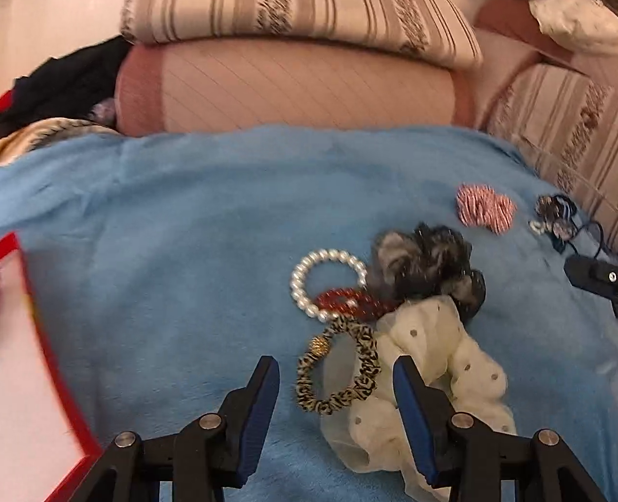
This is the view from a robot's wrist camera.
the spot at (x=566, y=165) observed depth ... 47.2 centimetres
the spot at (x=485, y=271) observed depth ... 27.2 centimetres
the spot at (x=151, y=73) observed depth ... 41.5 centimetres
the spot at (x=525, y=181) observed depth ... 46.7 centimetres
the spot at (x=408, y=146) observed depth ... 50.0 centimetres
